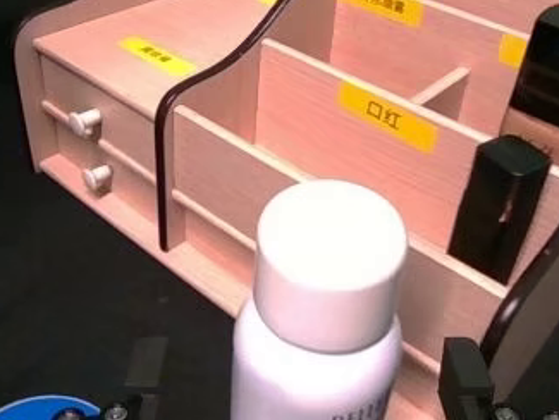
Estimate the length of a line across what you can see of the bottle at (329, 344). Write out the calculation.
Real size ≈ 4.1 cm
Endpoints: (234, 339), (399, 348)
Size in the image = √((399 - 234)² + (348 - 339)²) = 165 px
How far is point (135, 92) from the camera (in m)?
0.321
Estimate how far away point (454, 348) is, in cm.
15.5
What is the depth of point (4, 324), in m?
0.305
